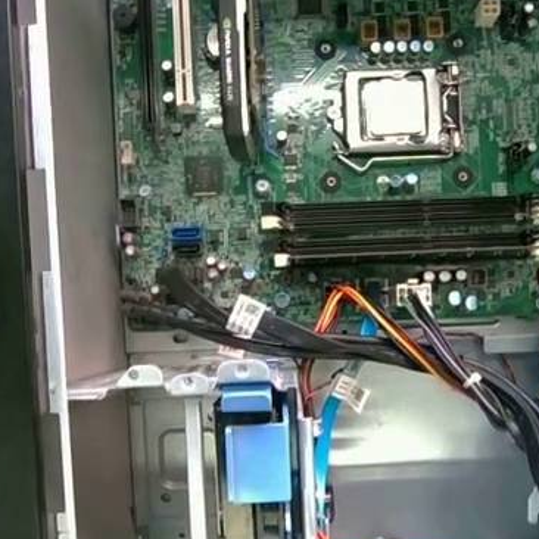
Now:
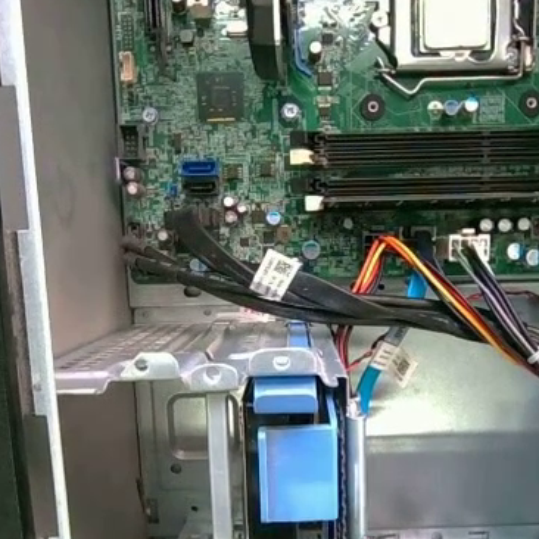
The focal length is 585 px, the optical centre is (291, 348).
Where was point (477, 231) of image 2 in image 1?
[421, 281]
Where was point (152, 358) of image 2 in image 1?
[142, 369]
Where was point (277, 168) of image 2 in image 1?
[252, 232]
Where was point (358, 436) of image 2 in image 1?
[307, 434]
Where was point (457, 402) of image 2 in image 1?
[416, 434]
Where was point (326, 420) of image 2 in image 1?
[280, 420]
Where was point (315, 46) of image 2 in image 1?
[282, 134]
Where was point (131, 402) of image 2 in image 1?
[126, 434]
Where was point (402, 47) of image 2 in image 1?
[353, 134]
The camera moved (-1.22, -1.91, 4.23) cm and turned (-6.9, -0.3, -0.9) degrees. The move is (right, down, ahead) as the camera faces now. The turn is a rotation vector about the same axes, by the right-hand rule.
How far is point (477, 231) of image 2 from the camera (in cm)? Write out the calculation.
Match in image 1: (421, 281)
Lens distortion: small
Without the rotation = (421, 281) rotated by (6.9, 0.3, 0.9) degrees = (429, 210)
Disparity in x = 429 - 477 = -48 px
Pixels from centre = 429 - 291 = 138 px
Depth = (focal length × move right - pixels from centre × move ahead) / disparity = (585 × (-1.22) - 138 × 4.23) / (-48) = (-713.7 - 583.74) / (-48) = -1297.44 / (-48) = 27.0 cm
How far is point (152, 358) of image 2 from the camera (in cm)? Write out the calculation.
Match in image 1: (142, 369)
Lens distortion: small
Without the rotation = (142, 369) rotated by (6.9, 0.3, 0.9) degrees = (145, 296)
Disparity in y = 296 - 358 = -62 px
Pixels from centre = 296 - 348 = -52 px
Depth = (focal length × move down - pixels from centre × move ahead) / disparity = (585 × (-1.91) - (-52) × 4.23) / (-62) = (-1117.35 - (-219.96)) / (-62) = -897.39 / (-62) = 14.5 cm
